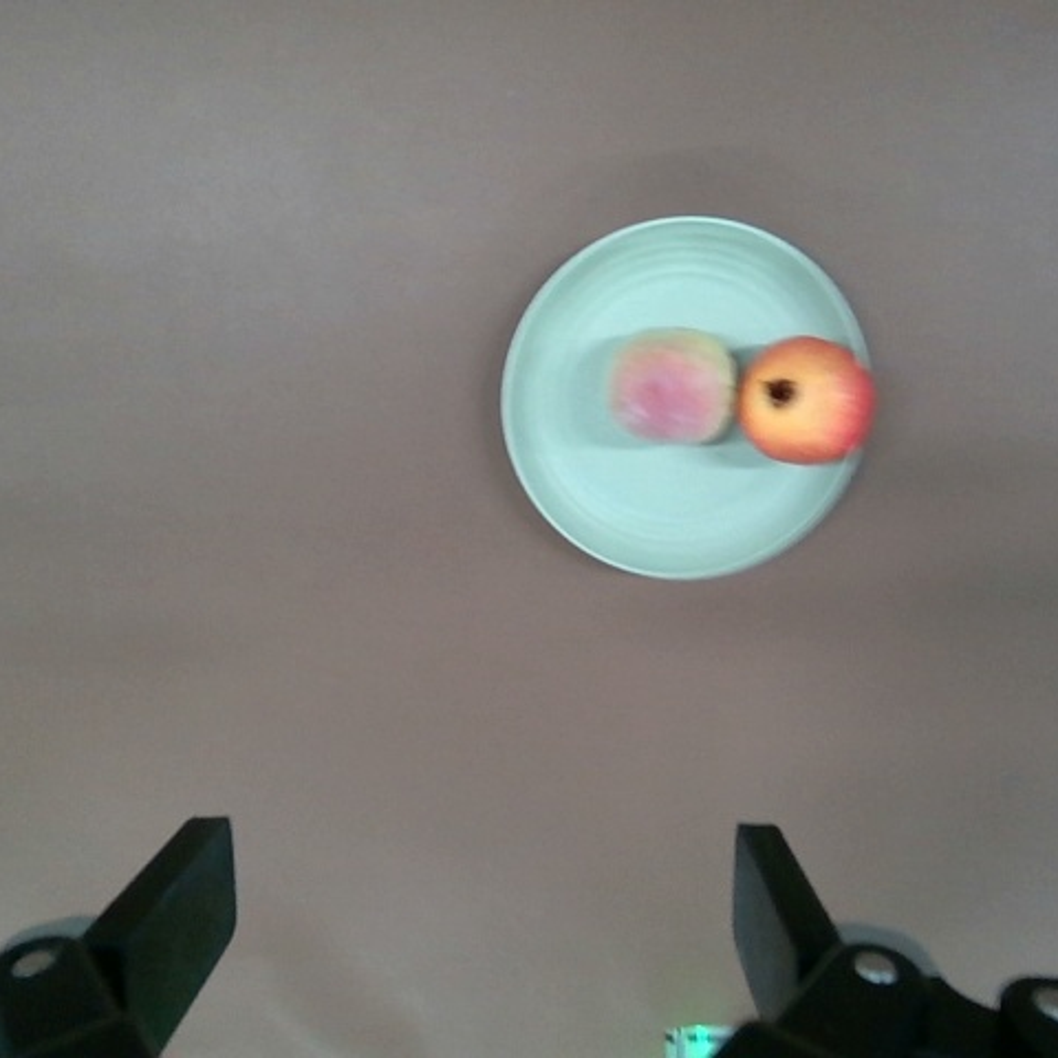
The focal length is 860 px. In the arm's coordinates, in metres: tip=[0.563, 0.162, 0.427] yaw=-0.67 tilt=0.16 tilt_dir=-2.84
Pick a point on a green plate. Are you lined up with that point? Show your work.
Green plate: pixel (677, 512)
Going straight down, the gripper lands at: (580, 471)
Gap right in the picture: about 0.064 m
Gap up in the picture: about -0.028 m
Picture right, in the arm's axes = (cos(yaw), sin(yaw)) = (cos(-0.67), sin(-0.67)) = (0.784, -0.621)
Picture up, in the arm's axes = (-sin(yaw), cos(yaw)) = (0.621, 0.784)
Move = gap right * picture right + gap up * picture up = 0.064 * (0.784, -0.621) + (-0.028) * (0.621, 0.784) = (0.033, -0.062) m
New position = tip + move = (0.563, 0.162) + (0.033, -0.062) = (0.596, 0.100) m
Distance to move = sqrt(0.033^2 + (-0.062)^2) = 0.070 m
Lined up (within 0.02 m)? 0.070 >= 0.02, so no
